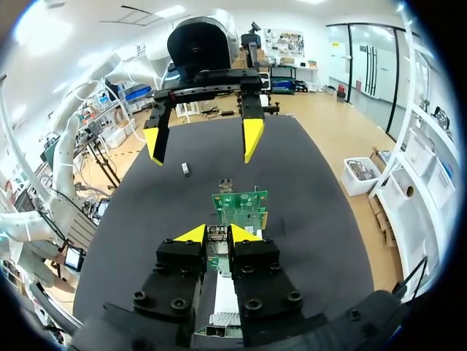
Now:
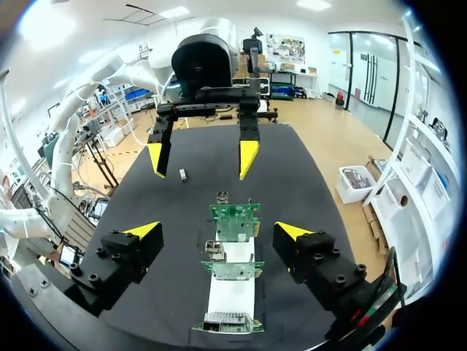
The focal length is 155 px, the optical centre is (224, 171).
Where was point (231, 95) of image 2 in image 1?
[231, 76]
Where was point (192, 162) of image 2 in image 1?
[194, 156]
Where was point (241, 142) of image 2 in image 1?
[245, 121]
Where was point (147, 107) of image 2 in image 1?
[148, 106]
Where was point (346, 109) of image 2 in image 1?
[347, 101]
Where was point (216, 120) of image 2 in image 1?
[217, 116]
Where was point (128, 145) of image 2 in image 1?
[131, 145]
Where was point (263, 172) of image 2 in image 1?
[268, 164]
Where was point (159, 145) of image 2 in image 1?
[155, 129]
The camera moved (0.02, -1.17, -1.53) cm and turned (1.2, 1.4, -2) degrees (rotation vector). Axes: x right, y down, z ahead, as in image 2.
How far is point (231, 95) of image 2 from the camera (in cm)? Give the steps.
Match in image 1: (231, 76)
Lens distortion: too large to triangulate
Estimated depth ≈ 17.4 cm
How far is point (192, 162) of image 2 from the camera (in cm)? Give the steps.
Match in image 1: (194, 156)
Lens distortion: small
Corrected for the turn = (194, 156) rotated by (-1.2, -1.4, 2) degrees = (191, 158)
Parallax in y = 158 - 162 = -4 px, too small to triangulate
Estimated depth ≈ 51.7 cm
